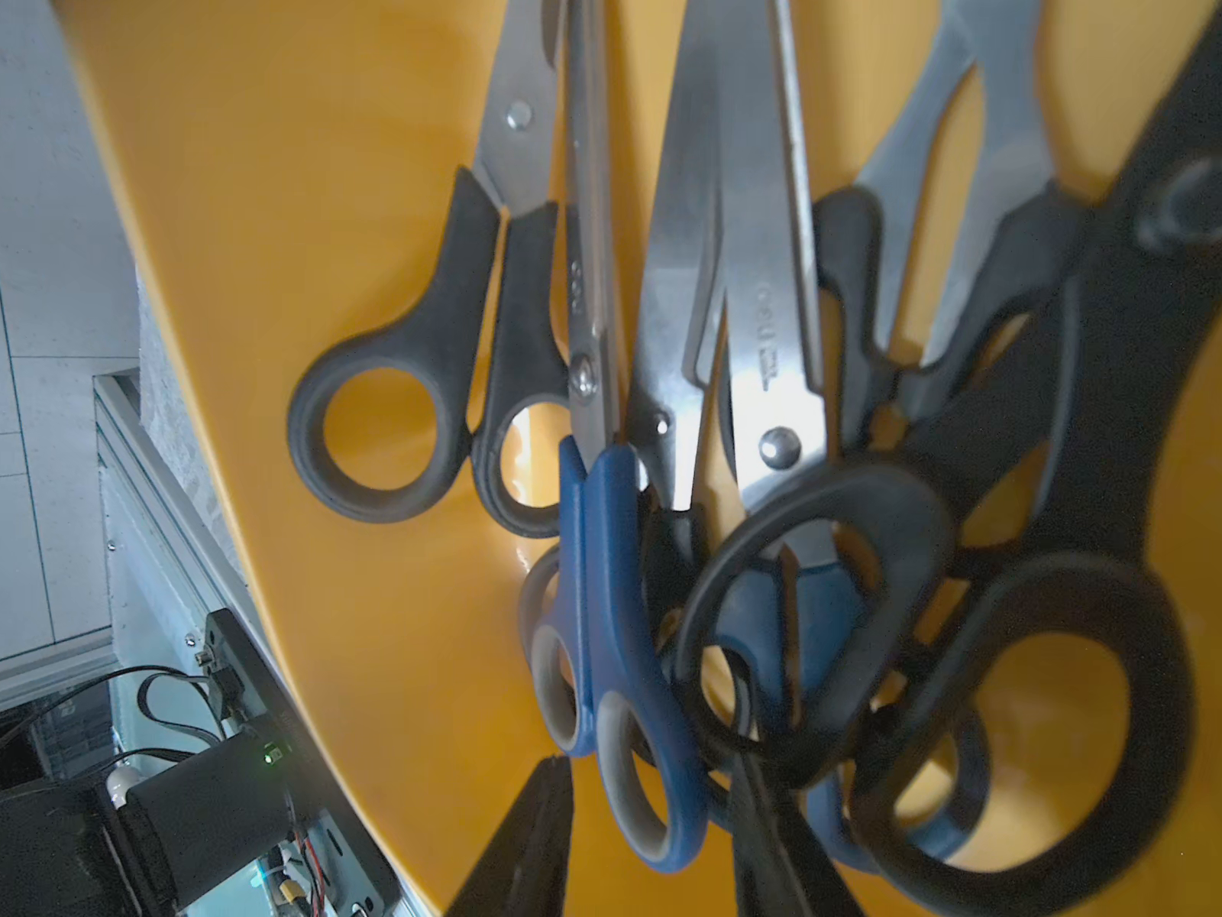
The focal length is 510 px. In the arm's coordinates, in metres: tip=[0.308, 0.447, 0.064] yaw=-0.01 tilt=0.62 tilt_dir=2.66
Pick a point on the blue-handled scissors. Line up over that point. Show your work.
Blue-handled scissors: pixel (615, 602)
Where the gripper would land: (659, 768)
Error right in the image ≈ -0.009 m
Error up in the image ≈ 0.028 m
Image right, in the arm's axes = (cos(yaw), sin(yaw)) = (cos(-0.01), sin(-0.01)) = (1.000, -0.010)
Image up, in the arm's axes = (-sin(yaw), cos(yaw)) = (0.010, 1.000)
Move = error right × image right + error up × image up = -0.009 × (1.000, -0.010) + 0.028 × (0.010, 1.000) = (-0.009, 0.028) m
Goal = tip + move = (0.308, 0.447) + (-0.009, 0.028) = (0.299, 0.475) m
Length of the move = √((-0.009)² + 0.028²) = 0.029 m
Lined up before moving (within 0.02 m)? 0.029 ≥ 0.02, so no
